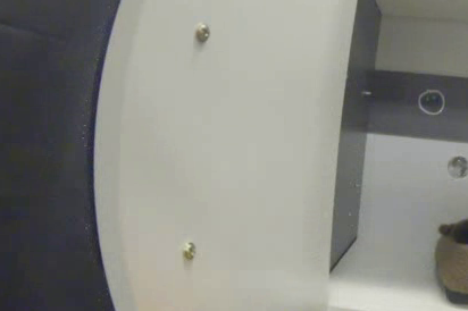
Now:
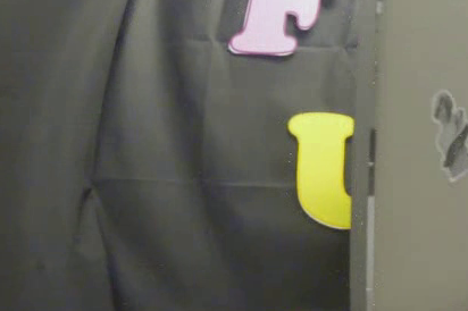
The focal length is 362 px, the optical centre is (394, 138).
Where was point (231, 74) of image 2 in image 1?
hidden
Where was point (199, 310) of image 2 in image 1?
hidden
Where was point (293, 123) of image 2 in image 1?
hidden
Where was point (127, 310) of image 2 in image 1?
hidden
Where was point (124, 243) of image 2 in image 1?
hidden
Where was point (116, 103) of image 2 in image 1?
hidden
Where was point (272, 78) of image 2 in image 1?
hidden
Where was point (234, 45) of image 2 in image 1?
hidden
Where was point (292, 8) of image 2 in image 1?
out of view
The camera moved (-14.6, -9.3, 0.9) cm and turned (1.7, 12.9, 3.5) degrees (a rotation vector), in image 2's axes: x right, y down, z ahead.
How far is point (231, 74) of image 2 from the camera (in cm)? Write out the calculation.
In image 1: hidden, so can't triangulate
Depth ≈ 86.7 cm
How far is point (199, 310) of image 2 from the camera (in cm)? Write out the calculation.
In image 1: hidden, so can't triangulate
Depth ≈ 73.4 cm
